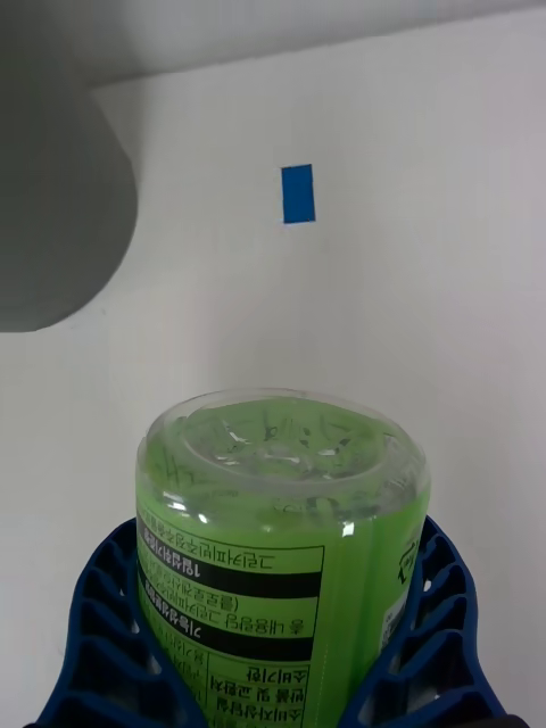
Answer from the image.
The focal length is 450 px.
[request] what is distance between point x=455, y=262 and point x=342, y=337
Measure in cm. Roughly is fine.
[reply] 8
[request] How far is point x=207, y=170 from where the picture was taken? Measure in cm. Roughly is fine.
[reply] 28
[request] What's the distance to point x=162, y=39 from the camera position? Measure in cm. Roughly is fine.
[reply] 28
[request] I want to know how far point x=455, y=262 is from the camera. Measure in cm. Roughly is fine.
[reply] 25
